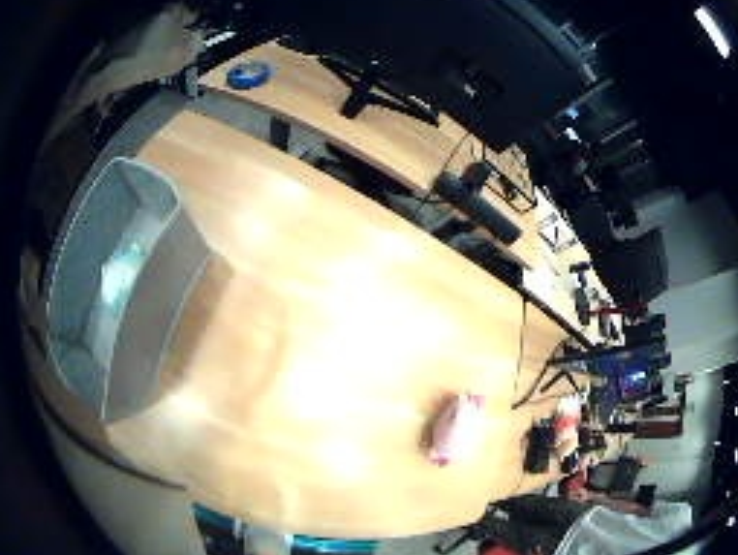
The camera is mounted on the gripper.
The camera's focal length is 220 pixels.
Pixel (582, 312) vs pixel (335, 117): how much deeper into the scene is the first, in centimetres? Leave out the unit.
36.7

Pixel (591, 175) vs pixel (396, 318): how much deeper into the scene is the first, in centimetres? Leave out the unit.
117.4

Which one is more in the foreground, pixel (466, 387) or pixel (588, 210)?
pixel (466, 387)

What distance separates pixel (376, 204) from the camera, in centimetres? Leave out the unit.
52.2

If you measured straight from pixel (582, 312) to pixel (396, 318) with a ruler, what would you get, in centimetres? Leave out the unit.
117.6

